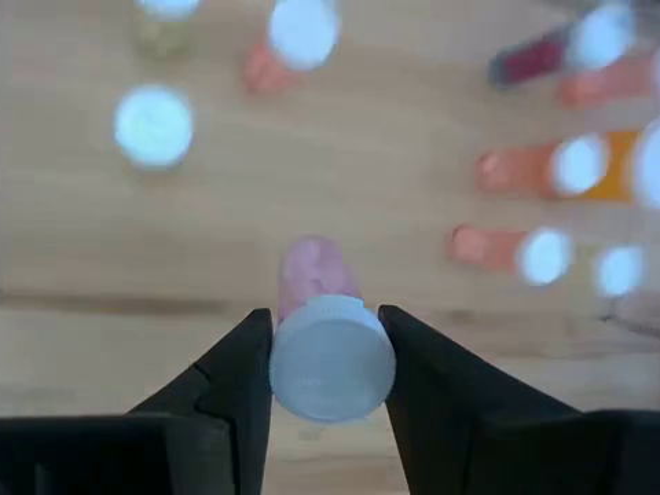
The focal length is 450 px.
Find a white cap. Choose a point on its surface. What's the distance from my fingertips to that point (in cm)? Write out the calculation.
Where the fingertips would meet: pixel (322, 329), depth ≈ 11.0 cm
White cap: pixel (333, 358), depth ≈ 9.0 cm
Forward = object depth - fingertip depth = 9.0 - 11.0 = -2.0 cm
Right of the fingertips ≈ 0.0 cm
Down from the fingertips ≈ 0.2 cm
Straight-line distance = √(forward² + right² + down²) = √((-2.0)² + 0.0² + 0.2²) = 2.0 cm
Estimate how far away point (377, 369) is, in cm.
9.0
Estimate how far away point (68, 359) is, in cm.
25.7
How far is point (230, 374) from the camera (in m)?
0.072
